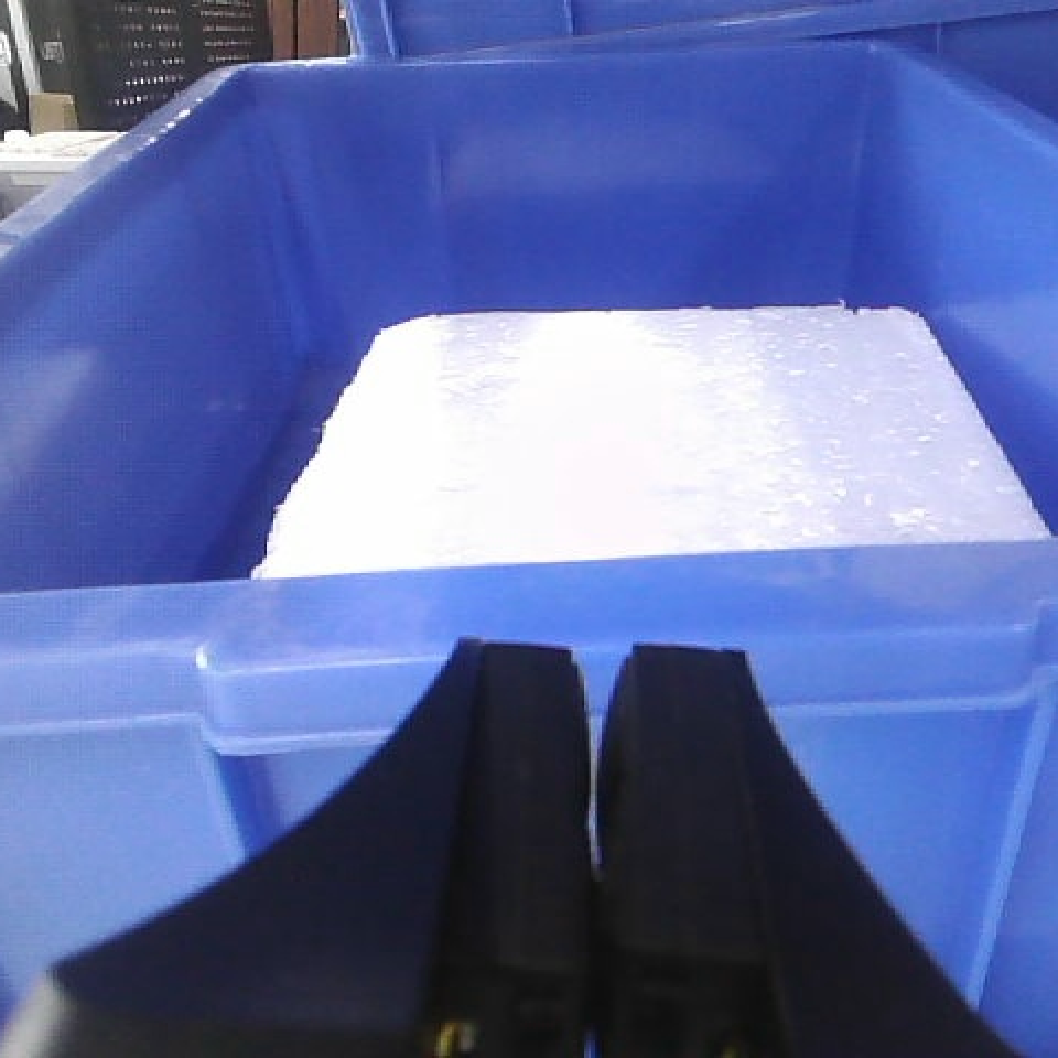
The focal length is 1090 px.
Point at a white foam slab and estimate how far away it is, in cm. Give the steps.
Location: (660, 441)
Edge pixels: (316, 449), (981, 414)
Size in the image = √((981 - 316)² + (449 - 414)²) = 666 px
True size ≈ 24.7 cm
Distance = focal length × true size / size in the image = 1090 × 24.7 / 666 = 40.4 cm
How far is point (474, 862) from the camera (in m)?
0.083
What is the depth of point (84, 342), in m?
0.353
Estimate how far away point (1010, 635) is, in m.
0.165
